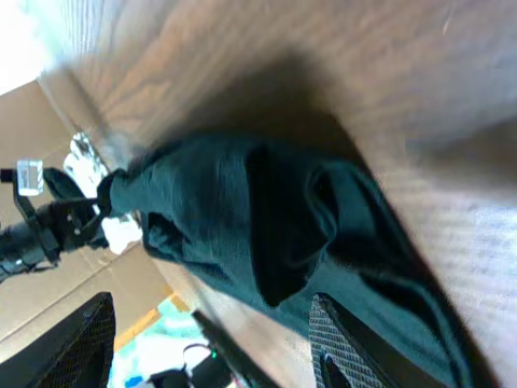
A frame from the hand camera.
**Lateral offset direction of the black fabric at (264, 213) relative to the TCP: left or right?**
right

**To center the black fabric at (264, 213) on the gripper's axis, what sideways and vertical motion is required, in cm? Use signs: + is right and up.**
[1.6, 2.1]

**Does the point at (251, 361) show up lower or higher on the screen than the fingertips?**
lower

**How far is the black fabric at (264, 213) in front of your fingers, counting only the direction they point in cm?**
2.3

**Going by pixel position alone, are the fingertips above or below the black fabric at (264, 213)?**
below

